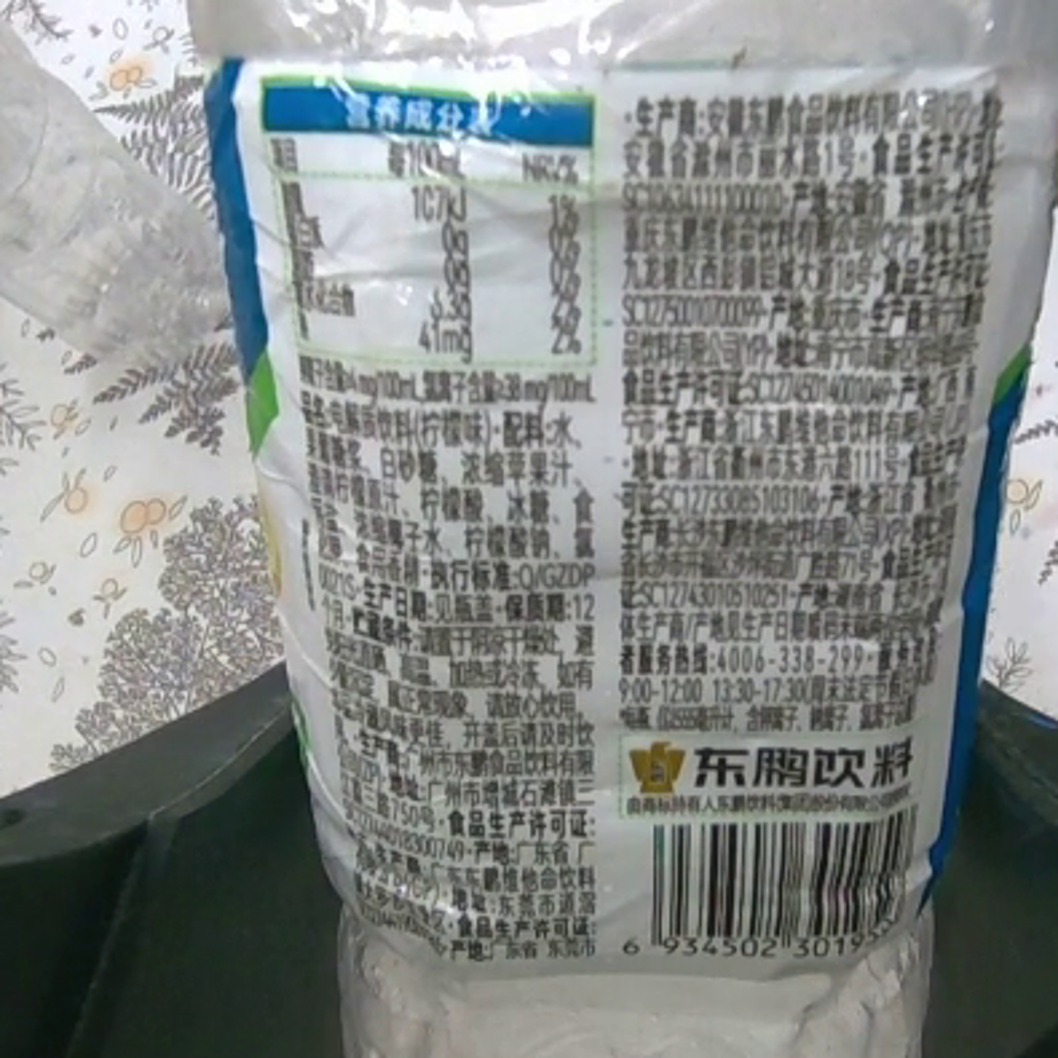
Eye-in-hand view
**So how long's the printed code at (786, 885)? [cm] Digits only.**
2.0

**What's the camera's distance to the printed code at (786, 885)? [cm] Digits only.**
8.2

